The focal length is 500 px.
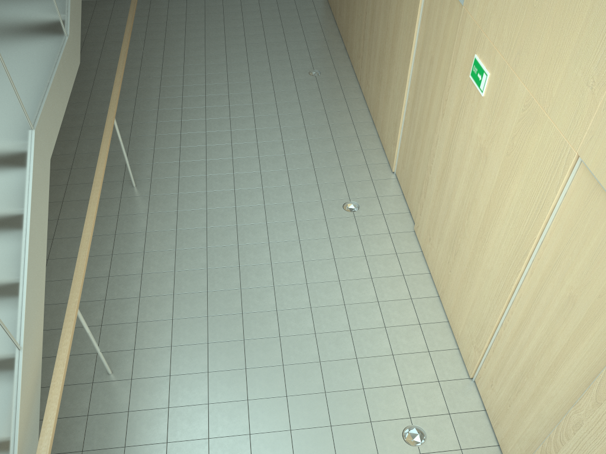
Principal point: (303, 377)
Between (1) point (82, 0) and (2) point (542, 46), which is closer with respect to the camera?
(2) point (542, 46)

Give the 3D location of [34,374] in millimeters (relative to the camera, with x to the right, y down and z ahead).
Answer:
(-1668, -18, 3117)

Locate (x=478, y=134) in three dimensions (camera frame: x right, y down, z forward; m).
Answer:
(1.28, -1.78, 3.68)

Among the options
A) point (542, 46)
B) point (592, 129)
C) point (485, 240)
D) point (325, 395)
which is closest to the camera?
point (592, 129)

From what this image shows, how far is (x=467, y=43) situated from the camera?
372 centimetres

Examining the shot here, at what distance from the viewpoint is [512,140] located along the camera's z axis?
3.21 m

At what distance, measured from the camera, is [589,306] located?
266 cm

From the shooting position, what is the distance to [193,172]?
6.01 meters

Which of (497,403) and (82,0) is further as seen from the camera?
(82,0)

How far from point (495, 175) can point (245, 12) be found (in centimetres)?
763

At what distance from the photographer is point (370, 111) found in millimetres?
6747

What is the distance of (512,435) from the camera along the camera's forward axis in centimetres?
366

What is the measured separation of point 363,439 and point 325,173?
11.8 feet

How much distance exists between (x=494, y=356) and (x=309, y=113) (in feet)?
15.5

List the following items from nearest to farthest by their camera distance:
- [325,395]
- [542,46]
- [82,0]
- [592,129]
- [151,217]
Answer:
[592,129] < [542,46] < [325,395] < [151,217] < [82,0]

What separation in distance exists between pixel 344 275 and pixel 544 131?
7.78ft

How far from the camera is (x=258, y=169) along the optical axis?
6.05m

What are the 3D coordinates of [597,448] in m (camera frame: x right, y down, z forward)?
(1.56, 0.38, 2.66)

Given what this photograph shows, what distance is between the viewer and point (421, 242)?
5.17 meters

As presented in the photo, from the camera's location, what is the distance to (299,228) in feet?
17.8

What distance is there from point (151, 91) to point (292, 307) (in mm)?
4640

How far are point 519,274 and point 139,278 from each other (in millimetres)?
3486

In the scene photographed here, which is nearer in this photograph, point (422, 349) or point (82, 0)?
point (422, 349)
